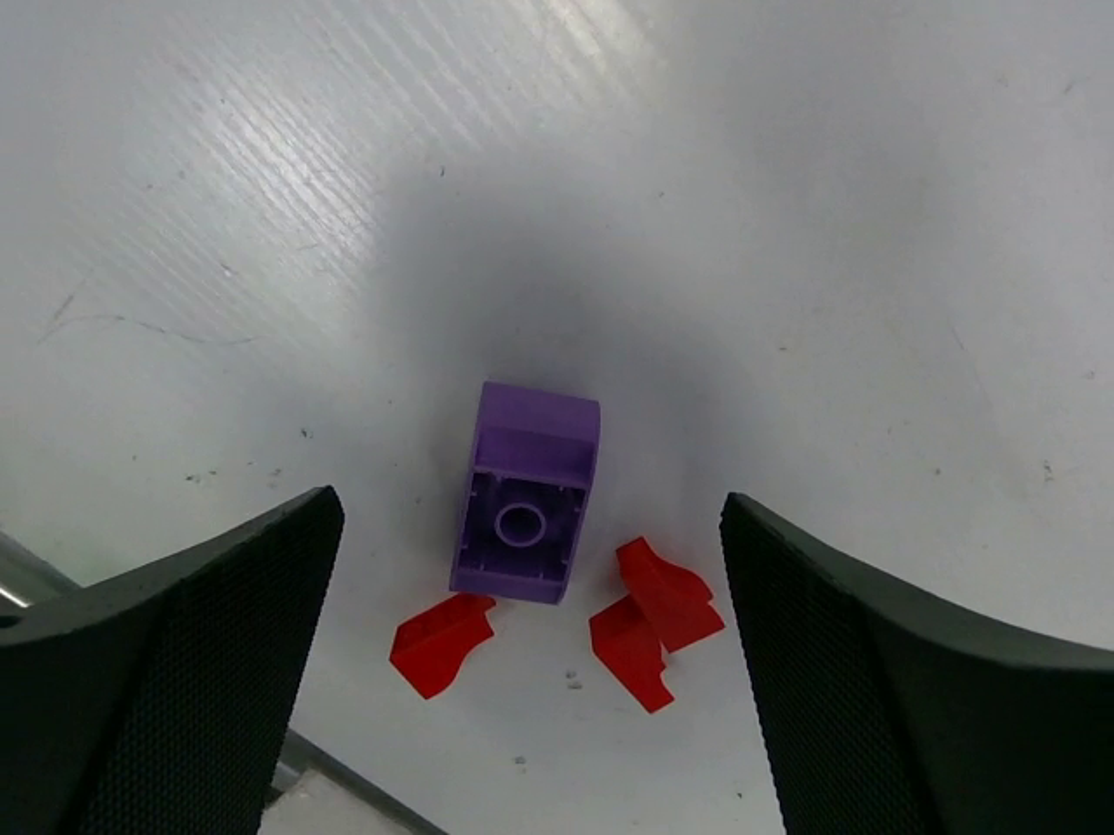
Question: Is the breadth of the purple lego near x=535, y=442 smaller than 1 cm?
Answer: No

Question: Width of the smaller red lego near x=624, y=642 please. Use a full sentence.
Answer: A grasp on the smaller red lego near x=624, y=642 requires a jaw opening of about 1.6 cm.

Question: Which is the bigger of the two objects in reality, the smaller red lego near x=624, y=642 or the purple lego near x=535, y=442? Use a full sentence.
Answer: Of the smaller red lego near x=624, y=642 and the purple lego near x=535, y=442, the one you would call bigger is the purple lego.

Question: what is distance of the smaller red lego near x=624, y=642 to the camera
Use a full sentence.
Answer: The estimated depth of the smaller red lego near x=624, y=642 from the camera is 20.1 cm.

